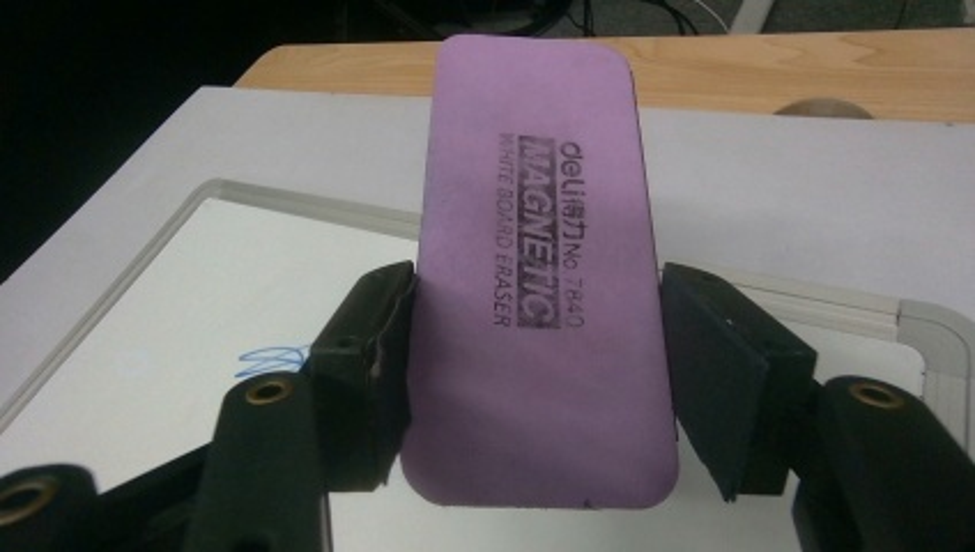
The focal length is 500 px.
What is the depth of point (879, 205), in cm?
21.0
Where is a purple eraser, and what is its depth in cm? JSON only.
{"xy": [539, 431], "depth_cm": 8.6}
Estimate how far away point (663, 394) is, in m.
0.088
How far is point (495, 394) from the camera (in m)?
0.088
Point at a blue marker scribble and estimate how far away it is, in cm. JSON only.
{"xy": [272, 359], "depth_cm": 25.9}
